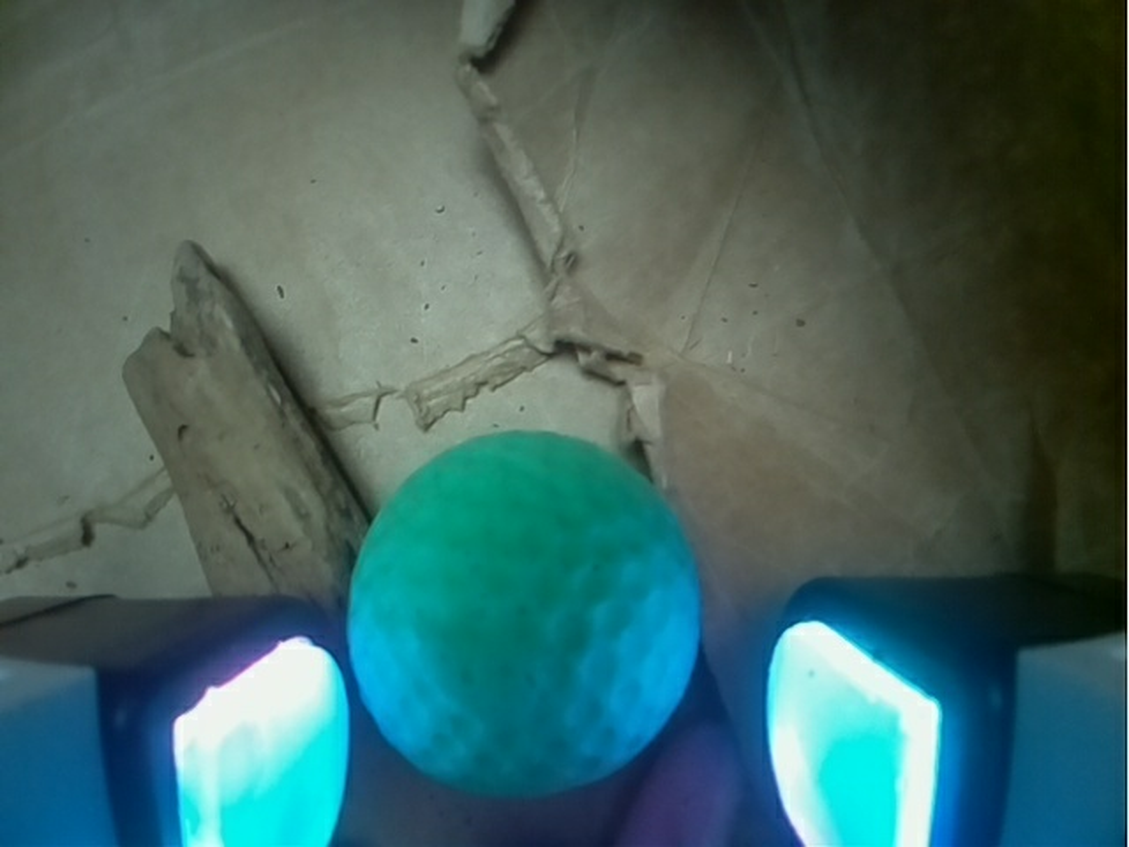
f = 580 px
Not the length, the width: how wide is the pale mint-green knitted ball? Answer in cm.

3.7 cm.

